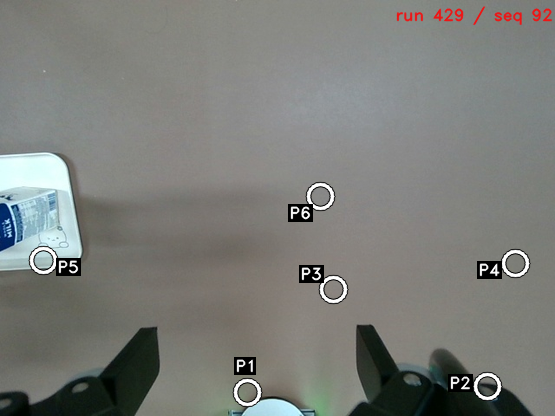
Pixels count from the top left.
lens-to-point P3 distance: 66.0cm.
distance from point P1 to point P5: 48.9cm.
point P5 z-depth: 64.4cm.
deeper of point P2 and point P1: Point P1.
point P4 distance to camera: 64.7cm.
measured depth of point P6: 62.3cm.
